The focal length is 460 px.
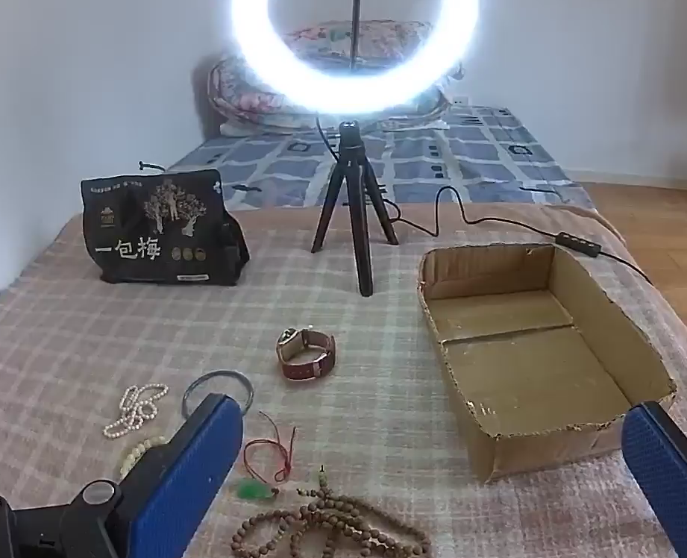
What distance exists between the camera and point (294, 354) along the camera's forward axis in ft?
1.52

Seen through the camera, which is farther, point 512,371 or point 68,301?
point 68,301

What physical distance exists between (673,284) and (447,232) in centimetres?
85.9

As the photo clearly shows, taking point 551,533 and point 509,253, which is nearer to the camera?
point 551,533

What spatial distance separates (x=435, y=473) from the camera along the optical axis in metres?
0.33

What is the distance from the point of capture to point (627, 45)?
141.4cm

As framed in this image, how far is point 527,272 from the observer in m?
0.51

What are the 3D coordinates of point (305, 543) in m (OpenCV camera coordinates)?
(-0.034, 0.186, 0.287)

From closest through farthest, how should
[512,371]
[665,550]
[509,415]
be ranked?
[665,550] → [509,415] → [512,371]

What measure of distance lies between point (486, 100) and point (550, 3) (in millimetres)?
488

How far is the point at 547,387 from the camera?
14.88 inches

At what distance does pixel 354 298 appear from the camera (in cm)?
54.7

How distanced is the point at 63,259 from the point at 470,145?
101.2cm

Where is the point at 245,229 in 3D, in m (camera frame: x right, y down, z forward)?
(-0.159, -0.078, 0.727)

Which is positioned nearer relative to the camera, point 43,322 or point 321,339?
point 321,339

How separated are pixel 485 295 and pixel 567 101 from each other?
4.929 feet

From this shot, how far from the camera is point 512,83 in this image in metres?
1.61

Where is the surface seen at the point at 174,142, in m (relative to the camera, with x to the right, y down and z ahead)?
(-0.488, -0.373, 1.194)

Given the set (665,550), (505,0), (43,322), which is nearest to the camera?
(665,550)

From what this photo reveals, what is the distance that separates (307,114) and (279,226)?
0.69 m

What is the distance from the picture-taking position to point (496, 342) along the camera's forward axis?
0.44 meters

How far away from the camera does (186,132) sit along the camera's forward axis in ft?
4.12

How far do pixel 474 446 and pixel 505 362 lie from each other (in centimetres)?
13.4
